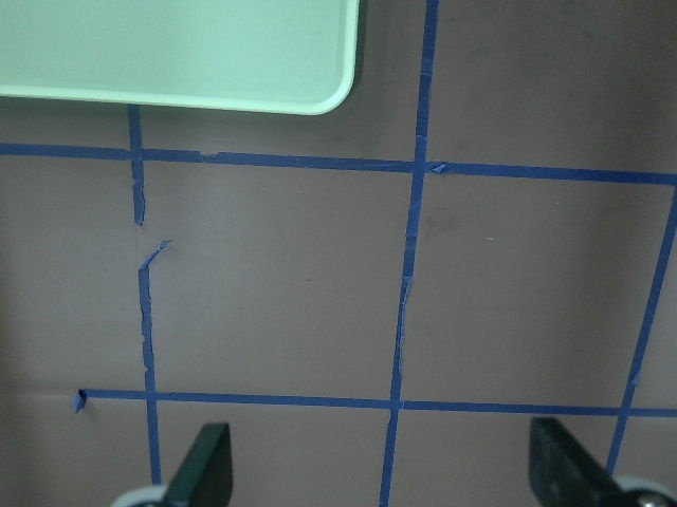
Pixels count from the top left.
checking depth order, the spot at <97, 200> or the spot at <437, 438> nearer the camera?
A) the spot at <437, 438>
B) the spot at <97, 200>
B) the spot at <97, 200>
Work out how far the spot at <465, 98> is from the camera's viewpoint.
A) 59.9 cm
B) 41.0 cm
B) 41.0 cm
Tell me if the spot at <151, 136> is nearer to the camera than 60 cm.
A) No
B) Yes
B) Yes
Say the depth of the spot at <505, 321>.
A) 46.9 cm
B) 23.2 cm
A) 46.9 cm
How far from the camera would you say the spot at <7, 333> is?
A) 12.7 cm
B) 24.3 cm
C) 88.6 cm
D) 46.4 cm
D) 46.4 cm
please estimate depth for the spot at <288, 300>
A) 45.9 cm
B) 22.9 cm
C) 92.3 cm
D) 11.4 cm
A) 45.9 cm
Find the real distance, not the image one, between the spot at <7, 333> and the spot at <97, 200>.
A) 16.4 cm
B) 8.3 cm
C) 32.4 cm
A) 16.4 cm
